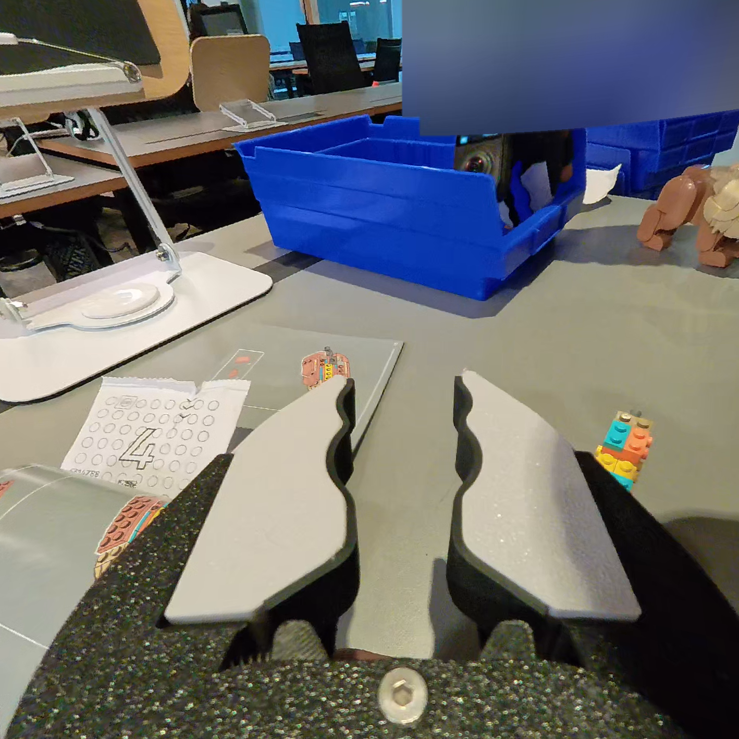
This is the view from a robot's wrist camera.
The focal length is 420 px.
**Question:** Which one's nearer, the point at 400,330 or the point at 116,414?
**Answer:** point at 116,414

**Question:** Check whether the distance from the camera to the point at 242,24 is below 400 centimetres.
**Answer:** Yep

**Question:** How far does the point at 559,239 lie from the point of view of this shot? Give it in cm.
**Answer:** 46.3

